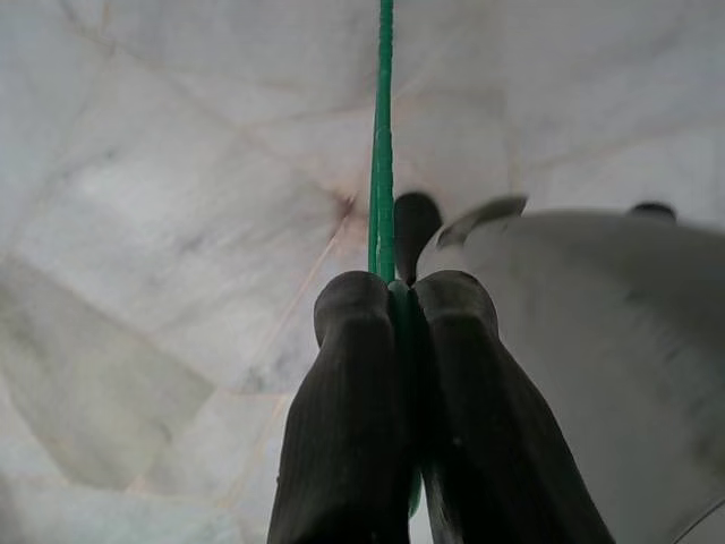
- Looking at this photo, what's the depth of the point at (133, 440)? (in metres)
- 0.662 m
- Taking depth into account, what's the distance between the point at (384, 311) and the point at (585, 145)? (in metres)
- 0.588 m
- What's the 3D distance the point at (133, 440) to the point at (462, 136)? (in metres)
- 0.626 m
